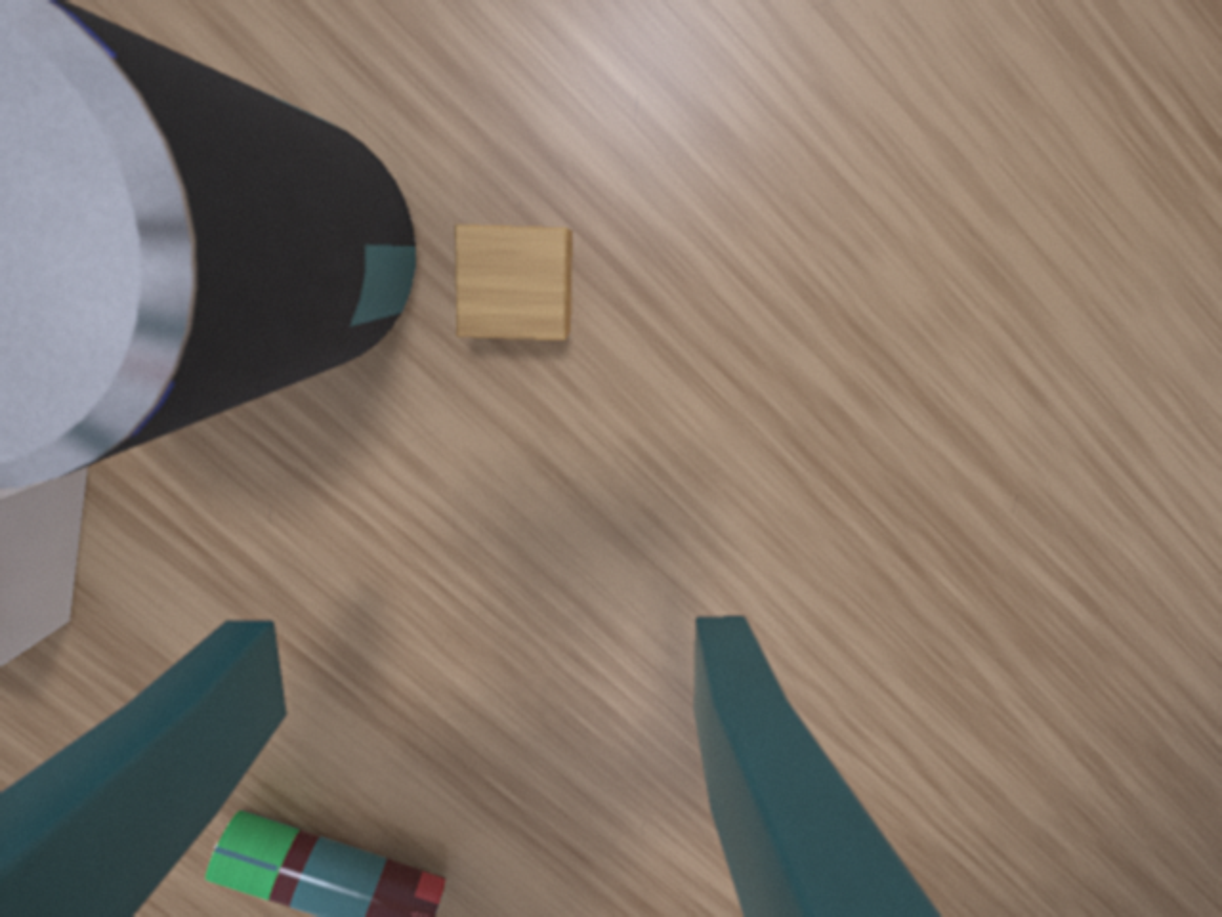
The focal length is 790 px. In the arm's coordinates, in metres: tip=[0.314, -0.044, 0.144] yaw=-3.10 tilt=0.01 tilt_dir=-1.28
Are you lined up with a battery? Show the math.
Battery: at (317, 872)
Where the gripper would land: (537, 509)
Error right in the image ≈ -0.070 m
Error up in the image ≈ -0.110 m
Image right, in the arm's axes = (cos(yaw), sin(yaw)) = (cos(-3.10), sin(-3.10)) = (-0.999, -0.042)
Image up, in the arm's axes = (-sin(yaw), cos(yaw)) = (0.042, -0.999)
Move = error right × image right + error up × image up = -0.070 × (-0.999, -0.042) + (-0.110) × (0.042, -0.999) = (0.065, 0.113) m
Target = tip + move = (0.314, -0.044) + (0.065, 0.113) = (0.379, 0.069) m
Length of the move = √(0.065² + 0.113²) = 0.130 m
Lined up (within 0.02 m)? 0.130 ≥ 0.02, so no
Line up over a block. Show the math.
Block: at (512, 281)
Where the gripper would land: (537, 509)
Error right in the image ≈ -0.001 m
Error up in the image ≈ 0.066 m
Image right, in the arm's axes = (cos(yaw), sin(yaw)) = (cos(-3.10), sin(-3.10)) = (-0.999, -0.042)
Image up, in the arm's axes = (-sin(yaw), cos(yaw)) = (0.042, -0.999)
Move = error right × image right + error up × image up = -0.001 × (-0.999, -0.042) + 0.066 × (0.042, -0.999) = (0.004, -0.066) m
Target = tip + move = (0.314, -0.044) + (0.004, -0.066) = (0.318, -0.110) m
Length of the move = √(0.004² + (-0.066)²) = 0.066 m
Lined up to begin with (within 0.02 m)? 0.066 ≥ 0.02, so no
